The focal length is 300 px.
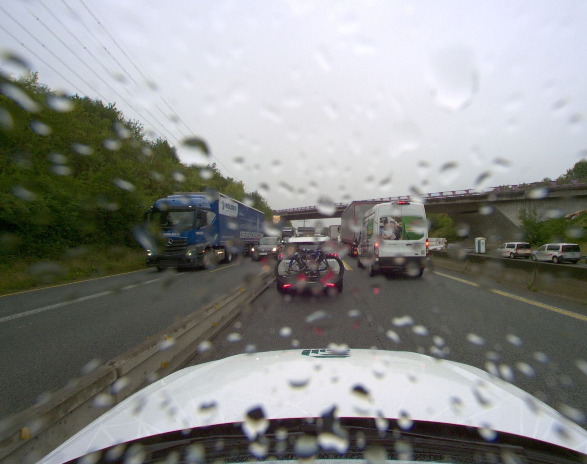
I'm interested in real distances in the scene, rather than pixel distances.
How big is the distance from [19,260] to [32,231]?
1.35 meters

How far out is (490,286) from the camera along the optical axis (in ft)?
27.7

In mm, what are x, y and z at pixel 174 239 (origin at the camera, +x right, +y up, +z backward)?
(-5647, -371, -15181)

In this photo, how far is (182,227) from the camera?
15085 millimetres

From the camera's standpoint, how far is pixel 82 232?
674 inches

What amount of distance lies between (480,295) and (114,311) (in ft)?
28.2

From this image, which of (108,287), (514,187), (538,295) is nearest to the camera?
(538,295)

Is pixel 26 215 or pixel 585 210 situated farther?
pixel 585 210

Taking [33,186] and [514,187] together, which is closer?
[33,186]

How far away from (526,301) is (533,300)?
9.3 inches

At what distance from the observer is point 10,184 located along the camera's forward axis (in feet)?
42.7

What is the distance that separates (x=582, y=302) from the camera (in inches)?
238

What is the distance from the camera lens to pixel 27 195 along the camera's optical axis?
564 inches

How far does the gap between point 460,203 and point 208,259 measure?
50652 mm

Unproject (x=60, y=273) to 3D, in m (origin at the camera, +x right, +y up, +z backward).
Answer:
(-9.89, -1.76, -13.95)

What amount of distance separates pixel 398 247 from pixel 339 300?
435 centimetres

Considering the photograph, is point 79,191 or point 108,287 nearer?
point 108,287

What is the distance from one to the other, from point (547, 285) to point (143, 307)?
1011 cm

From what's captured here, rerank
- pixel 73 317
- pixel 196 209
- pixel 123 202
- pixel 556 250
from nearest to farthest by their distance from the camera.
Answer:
pixel 73 317 → pixel 196 209 → pixel 123 202 → pixel 556 250

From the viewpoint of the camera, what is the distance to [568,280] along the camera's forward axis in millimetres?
6708

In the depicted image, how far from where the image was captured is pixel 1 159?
1530 cm

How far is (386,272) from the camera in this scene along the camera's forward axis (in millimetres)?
10070

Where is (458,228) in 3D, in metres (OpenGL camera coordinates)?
(35.67, 0.72, -60.80)
